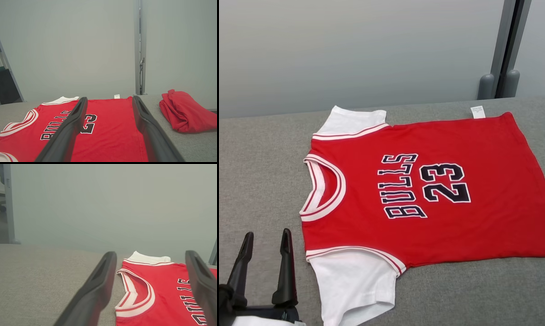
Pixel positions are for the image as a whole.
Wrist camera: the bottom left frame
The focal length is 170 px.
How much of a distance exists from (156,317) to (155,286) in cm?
9.6

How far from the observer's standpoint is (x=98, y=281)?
83 millimetres

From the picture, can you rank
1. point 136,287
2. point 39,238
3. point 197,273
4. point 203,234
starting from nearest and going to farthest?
point 197,273 → point 136,287 → point 203,234 → point 39,238

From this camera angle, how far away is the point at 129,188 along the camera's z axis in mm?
746

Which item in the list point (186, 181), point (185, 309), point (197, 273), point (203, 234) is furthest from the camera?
point (203, 234)

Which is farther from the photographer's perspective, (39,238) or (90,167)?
(39,238)

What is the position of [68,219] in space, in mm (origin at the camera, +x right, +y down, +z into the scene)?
(-172, -116, 833)

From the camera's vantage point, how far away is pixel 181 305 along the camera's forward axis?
0.321 metres

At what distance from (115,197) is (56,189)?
240 millimetres

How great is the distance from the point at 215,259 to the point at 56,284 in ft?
2.629

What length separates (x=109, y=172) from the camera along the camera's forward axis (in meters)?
0.732

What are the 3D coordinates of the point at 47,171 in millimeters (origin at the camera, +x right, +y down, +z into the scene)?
(-237, -295, 765)

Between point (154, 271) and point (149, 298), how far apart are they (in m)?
0.125

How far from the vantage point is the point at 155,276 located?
16.33 inches

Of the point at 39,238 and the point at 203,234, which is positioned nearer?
the point at 203,234

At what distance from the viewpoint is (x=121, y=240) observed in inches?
33.23

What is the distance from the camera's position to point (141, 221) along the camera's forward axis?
79.3 centimetres

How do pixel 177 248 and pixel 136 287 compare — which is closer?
pixel 136 287

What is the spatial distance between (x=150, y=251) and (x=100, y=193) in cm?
35.8

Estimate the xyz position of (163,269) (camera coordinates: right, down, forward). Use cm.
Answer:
(14.9, 6.7, 45.6)

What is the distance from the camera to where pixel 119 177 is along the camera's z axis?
73.3cm

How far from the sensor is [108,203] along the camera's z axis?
0.783m

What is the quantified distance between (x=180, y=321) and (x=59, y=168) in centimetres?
71.8
